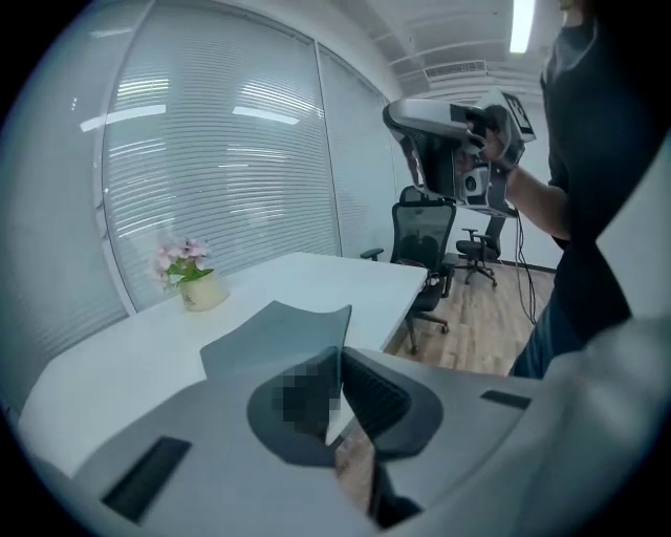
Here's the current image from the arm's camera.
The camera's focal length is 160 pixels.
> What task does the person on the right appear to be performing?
Holding up a handheld gripper-like device.
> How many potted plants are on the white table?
One potted plant.
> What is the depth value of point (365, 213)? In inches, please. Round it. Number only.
47
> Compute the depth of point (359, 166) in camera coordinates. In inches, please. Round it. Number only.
41
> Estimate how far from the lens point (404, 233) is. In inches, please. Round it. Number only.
47
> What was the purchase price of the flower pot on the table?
The price of the flower pot cannot be determined from the photo.
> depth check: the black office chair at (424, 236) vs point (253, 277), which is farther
black office chair at (424, 236)
